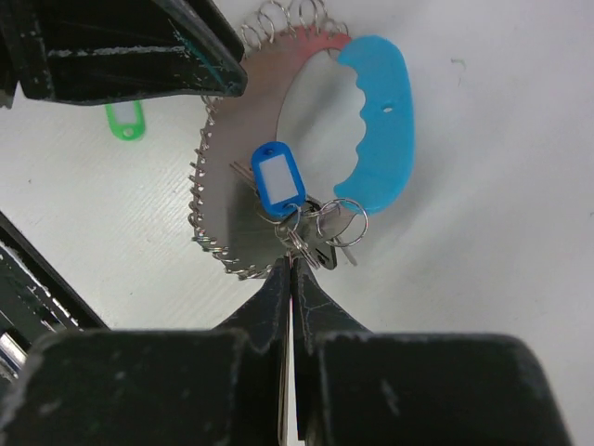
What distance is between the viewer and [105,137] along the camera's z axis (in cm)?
25.9

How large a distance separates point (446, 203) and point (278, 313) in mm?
188

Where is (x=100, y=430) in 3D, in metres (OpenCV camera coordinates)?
(-0.016, 0.017, 0.029)

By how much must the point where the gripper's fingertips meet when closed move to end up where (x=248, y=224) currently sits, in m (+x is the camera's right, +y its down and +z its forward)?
(-0.023, -0.017, 0.033)

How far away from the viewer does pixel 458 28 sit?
235mm

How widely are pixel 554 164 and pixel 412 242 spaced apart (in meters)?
0.105

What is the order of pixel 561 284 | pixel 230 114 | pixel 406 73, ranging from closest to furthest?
1. pixel 406 73
2. pixel 230 114
3. pixel 561 284

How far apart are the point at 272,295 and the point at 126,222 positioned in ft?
0.646

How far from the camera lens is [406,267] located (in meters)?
0.247

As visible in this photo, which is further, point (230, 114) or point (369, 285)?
point (369, 285)

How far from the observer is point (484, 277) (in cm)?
24.2

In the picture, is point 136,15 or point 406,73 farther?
point 406,73

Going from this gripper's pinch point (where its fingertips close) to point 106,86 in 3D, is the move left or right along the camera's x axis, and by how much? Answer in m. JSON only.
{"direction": "left", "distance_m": 0.074}

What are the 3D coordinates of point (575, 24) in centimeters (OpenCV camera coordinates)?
(17.8, -12.7, 23.0)

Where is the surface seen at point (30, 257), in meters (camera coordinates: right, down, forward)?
(-0.200, 0.025, 0.268)

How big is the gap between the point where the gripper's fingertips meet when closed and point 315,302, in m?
0.052

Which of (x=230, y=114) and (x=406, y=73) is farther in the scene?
(x=230, y=114)

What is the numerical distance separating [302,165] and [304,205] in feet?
0.288

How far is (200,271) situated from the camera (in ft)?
0.848

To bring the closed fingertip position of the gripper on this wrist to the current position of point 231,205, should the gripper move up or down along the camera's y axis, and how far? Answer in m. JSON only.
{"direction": "up", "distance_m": 0.027}

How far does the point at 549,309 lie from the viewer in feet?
0.787

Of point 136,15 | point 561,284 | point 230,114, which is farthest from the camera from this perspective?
point 561,284

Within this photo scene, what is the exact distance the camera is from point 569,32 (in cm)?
23.0

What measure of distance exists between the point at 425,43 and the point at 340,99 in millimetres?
67

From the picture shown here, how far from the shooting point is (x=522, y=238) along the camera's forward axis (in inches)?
9.40

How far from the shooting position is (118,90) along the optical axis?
14.6 centimetres

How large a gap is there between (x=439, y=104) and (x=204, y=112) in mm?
159
